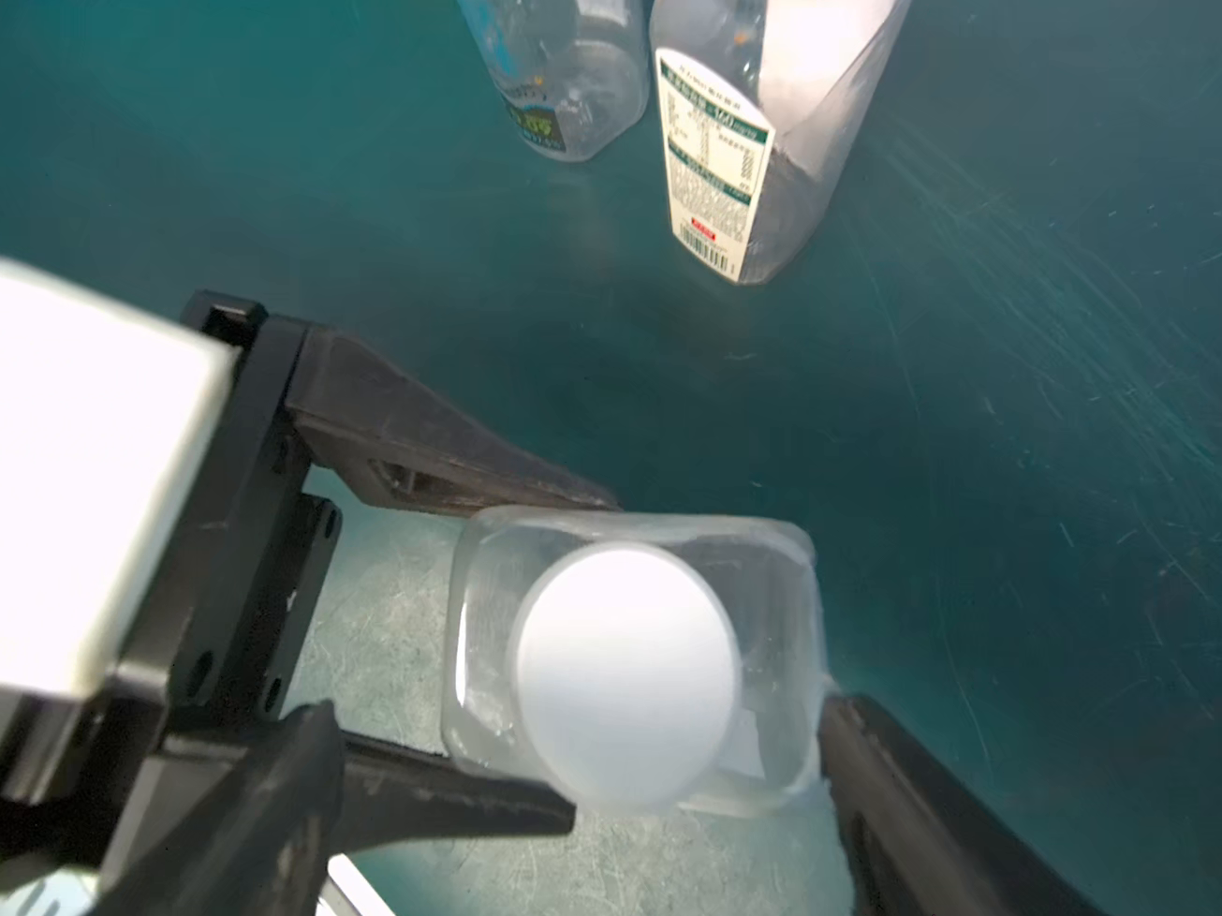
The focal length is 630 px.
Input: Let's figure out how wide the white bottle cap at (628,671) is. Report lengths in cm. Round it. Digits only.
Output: 4
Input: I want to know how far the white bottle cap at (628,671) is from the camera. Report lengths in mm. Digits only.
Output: 102
